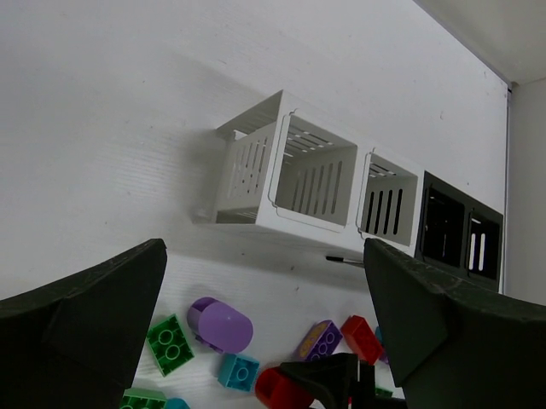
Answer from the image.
I want a half-size crop that includes the green lego at (165,338). Which half do I discard, right or left? right
Could a small leftward step, from the camera's view, help line the gripper up with the green lego at (165,338)? yes
